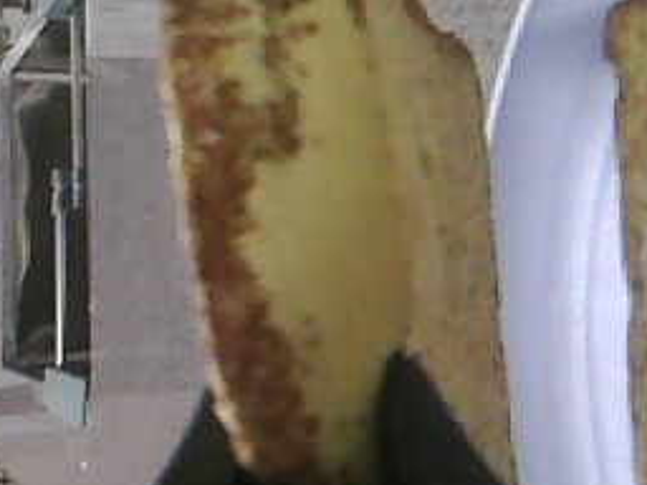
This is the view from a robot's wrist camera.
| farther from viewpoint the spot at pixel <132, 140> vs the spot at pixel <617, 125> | the spot at pixel <132, 140> |
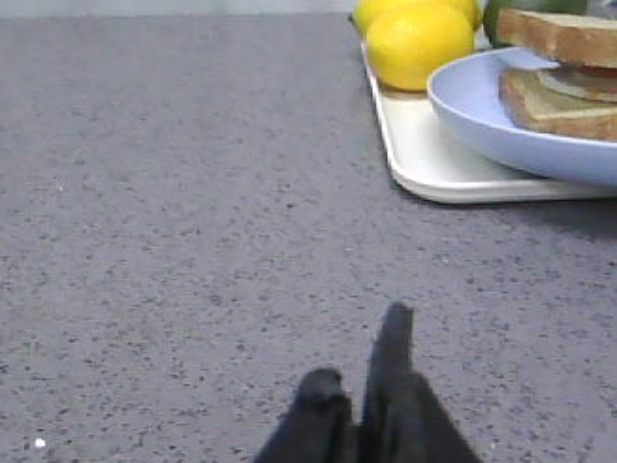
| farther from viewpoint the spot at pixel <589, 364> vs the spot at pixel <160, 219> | the spot at pixel <160, 219> |
